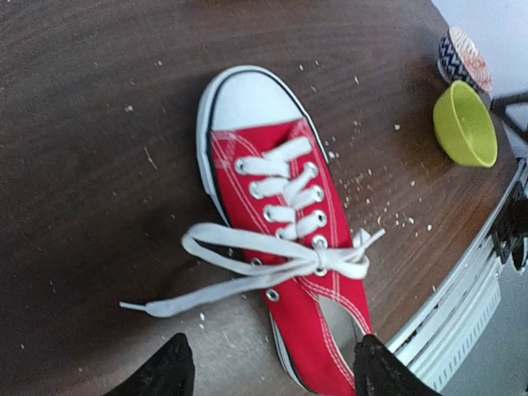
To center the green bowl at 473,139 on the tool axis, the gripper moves 27.9 cm to the right and 4.4 cm up.
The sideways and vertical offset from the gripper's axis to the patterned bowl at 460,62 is 25.3 cm to the right and 14.9 cm up.
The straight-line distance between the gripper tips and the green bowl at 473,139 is 38.4 cm.
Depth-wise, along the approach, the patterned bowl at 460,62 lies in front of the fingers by 27.7 cm.
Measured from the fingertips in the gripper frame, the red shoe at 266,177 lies 0.5 cm to the left, 3.4 cm up and 9.6 cm forward.
